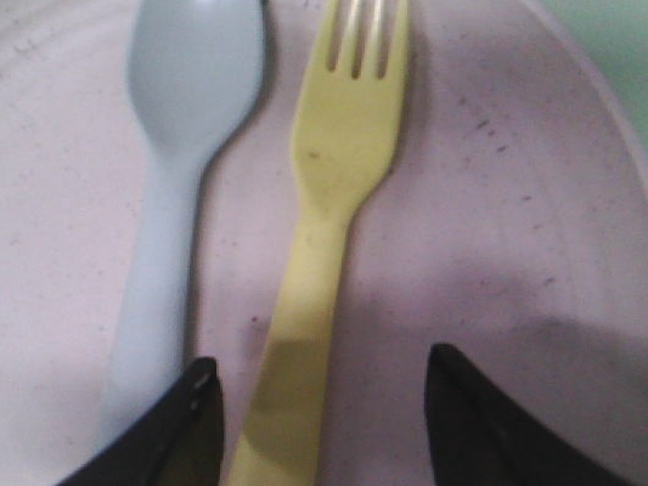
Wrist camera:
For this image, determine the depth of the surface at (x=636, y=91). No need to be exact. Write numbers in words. Fifteen centimetres
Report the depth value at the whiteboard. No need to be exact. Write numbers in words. No whiteboard in view
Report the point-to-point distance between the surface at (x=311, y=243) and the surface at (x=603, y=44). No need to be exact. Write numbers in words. Nine centimetres
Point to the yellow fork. (x=347, y=137)
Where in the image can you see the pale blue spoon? (x=195, y=54)
